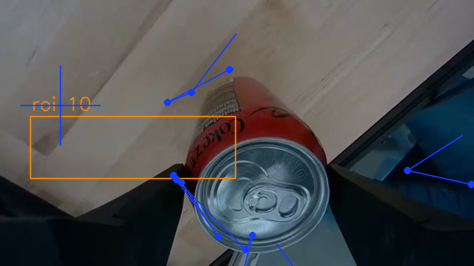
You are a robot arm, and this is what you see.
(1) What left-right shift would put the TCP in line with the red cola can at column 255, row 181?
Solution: 0.3 cm to the left
